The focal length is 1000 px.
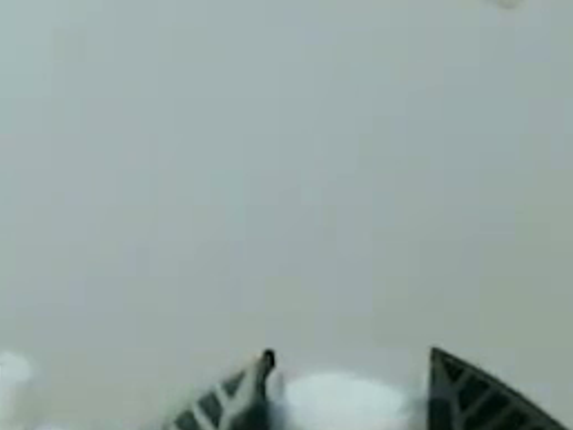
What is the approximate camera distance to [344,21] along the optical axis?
21.20 inches

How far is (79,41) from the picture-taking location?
512mm

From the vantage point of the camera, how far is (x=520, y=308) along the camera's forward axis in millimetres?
621

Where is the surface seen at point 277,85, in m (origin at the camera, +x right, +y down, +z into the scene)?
(-0.005, -0.069, 0.541)

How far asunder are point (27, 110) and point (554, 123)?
29.4 centimetres

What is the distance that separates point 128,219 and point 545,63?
0.252 meters

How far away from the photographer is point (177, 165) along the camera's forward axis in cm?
54.2

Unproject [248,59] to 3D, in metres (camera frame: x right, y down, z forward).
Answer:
(-0.020, -0.082, 0.533)

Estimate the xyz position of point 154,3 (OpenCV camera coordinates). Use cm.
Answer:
(-6.5, -10.6, 51.4)

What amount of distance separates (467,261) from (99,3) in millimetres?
257

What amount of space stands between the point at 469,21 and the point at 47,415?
0.317 metres

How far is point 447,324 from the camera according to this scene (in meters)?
0.611

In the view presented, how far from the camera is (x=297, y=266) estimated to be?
57.6 centimetres

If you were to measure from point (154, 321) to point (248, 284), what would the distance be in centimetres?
5.5

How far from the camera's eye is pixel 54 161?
0.527 meters

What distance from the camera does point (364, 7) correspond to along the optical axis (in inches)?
21.21

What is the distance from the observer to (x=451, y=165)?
58.0 centimetres

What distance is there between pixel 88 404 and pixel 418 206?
0.214 m
